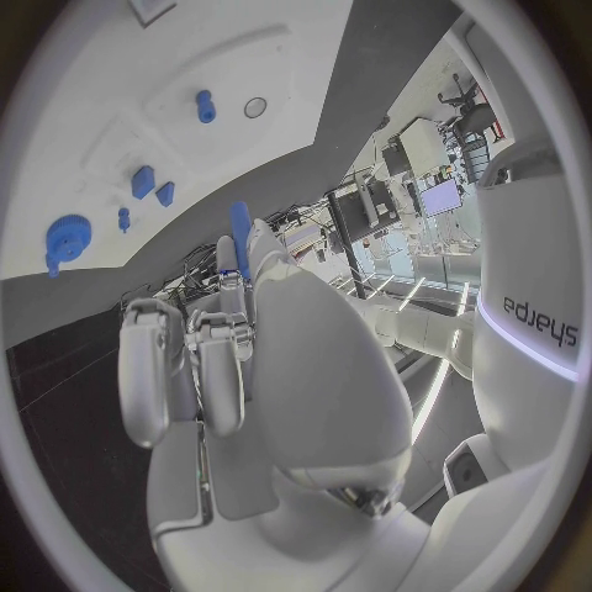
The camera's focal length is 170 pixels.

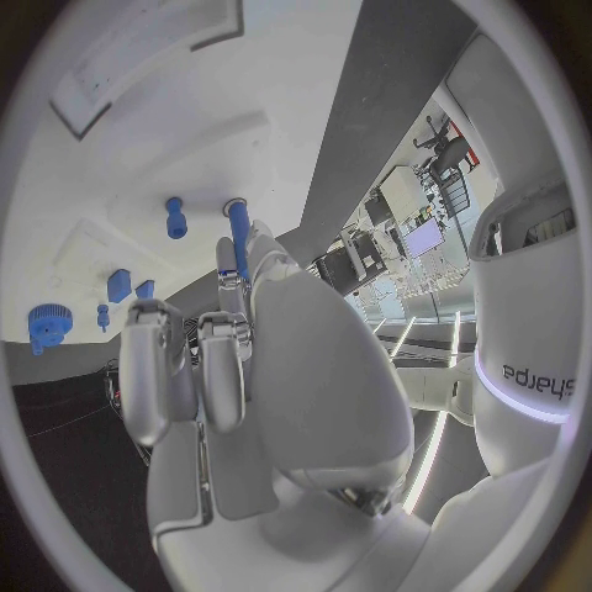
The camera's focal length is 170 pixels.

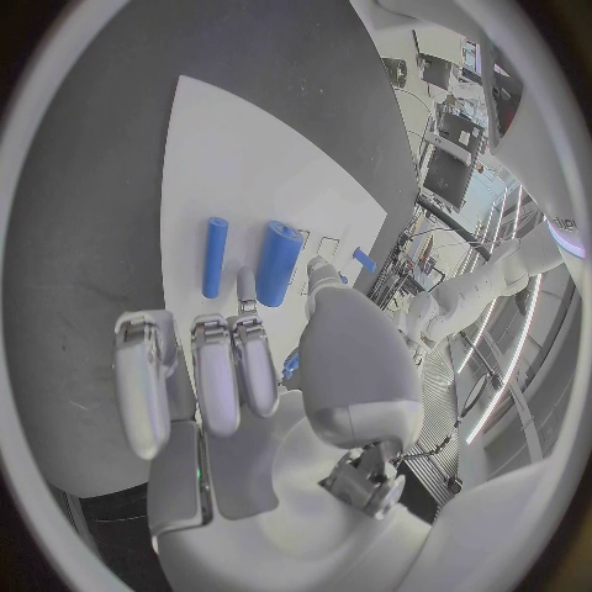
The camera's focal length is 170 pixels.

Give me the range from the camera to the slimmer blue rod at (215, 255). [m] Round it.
~0.11 m.

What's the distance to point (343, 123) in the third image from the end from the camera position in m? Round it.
~0.19 m.

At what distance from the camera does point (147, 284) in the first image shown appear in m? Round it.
~0.42 m.

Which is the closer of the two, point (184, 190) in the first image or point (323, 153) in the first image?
Point (184, 190) in the first image.

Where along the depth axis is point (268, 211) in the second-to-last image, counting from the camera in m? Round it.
~0.17 m.

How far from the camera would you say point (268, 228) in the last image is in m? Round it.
~0.13 m.

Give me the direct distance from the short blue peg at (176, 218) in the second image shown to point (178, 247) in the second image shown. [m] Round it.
~0.06 m.

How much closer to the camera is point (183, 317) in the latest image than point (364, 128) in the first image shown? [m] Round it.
0.09 m.

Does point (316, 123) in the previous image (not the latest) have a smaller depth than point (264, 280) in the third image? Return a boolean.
True

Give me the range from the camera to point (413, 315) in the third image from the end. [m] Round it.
~0.38 m.

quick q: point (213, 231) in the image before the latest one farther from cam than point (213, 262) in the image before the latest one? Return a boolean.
False

